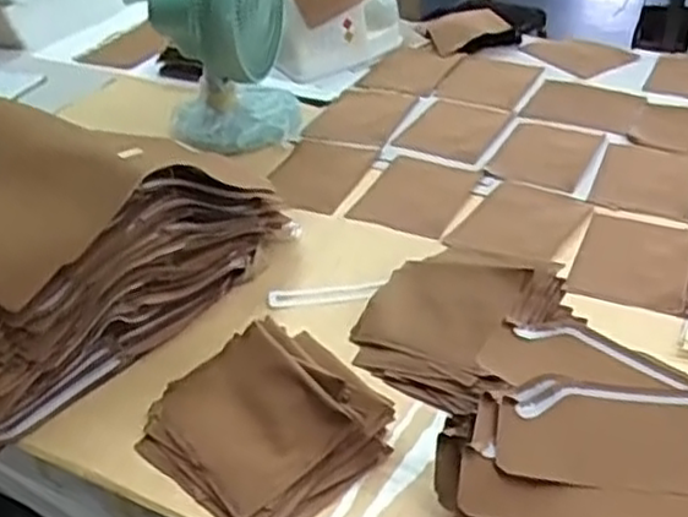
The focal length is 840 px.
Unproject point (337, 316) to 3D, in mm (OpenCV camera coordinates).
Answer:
(-8, 71, 1019)

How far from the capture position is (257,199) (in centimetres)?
109.9

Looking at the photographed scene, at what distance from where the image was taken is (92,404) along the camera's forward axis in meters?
0.943

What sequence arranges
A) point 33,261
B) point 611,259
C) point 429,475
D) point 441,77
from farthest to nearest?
point 441,77
point 611,259
point 33,261
point 429,475

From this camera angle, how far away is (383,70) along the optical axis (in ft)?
5.480

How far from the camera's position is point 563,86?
4.950 feet

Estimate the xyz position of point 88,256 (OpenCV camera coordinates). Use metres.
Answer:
(-0.274, -0.001, 0.931)

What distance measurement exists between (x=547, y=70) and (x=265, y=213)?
2.333 ft

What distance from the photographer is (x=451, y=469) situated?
764 millimetres

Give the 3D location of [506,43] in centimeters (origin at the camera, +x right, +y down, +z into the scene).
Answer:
(31.7, -41.7, 165.5)

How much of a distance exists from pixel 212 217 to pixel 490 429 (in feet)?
1.506

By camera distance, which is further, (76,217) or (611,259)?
(611,259)

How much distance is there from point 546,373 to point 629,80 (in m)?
0.906

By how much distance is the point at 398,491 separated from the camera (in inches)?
31.35

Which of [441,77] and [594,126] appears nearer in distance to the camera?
[594,126]

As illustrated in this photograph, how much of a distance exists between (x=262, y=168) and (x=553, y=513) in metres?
0.786

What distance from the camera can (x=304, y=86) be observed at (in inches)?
65.83

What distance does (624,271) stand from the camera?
3.541ft

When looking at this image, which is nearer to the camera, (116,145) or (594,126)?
(116,145)

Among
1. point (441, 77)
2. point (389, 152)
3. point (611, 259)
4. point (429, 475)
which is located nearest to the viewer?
point (429, 475)

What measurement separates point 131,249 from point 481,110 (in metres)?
0.730

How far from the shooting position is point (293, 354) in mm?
867

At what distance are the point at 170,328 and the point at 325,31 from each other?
0.825 metres
